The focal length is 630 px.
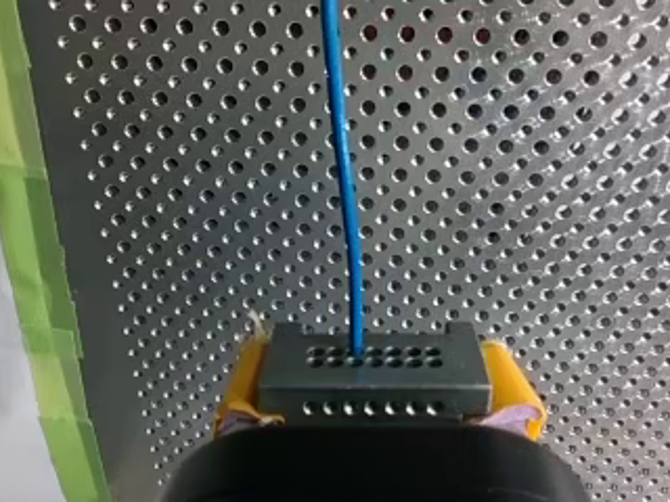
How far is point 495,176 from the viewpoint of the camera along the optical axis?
373 millimetres

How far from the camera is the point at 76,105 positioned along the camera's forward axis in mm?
381

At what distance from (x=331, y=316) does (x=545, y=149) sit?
0.18m

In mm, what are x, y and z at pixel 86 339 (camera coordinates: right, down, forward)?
(-182, 66, 472)

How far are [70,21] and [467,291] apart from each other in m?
0.28

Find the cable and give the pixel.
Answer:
(342, 157)

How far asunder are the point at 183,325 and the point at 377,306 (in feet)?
0.46

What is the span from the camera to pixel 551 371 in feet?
1.45

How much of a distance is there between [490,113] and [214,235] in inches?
7.45

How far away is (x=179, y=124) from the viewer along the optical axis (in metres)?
0.38

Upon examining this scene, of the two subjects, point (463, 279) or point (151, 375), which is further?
point (151, 375)

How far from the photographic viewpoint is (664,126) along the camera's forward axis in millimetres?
347

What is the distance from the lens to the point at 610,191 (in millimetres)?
369

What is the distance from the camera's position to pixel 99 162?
399 mm

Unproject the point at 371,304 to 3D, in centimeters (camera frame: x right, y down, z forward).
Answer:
(2.5, 3.7, 42.8)

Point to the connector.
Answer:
[375,371]

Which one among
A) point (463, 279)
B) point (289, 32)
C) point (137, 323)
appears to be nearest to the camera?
point (289, 32)

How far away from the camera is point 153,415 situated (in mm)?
505

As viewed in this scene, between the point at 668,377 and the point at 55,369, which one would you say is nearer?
the point at 668,377
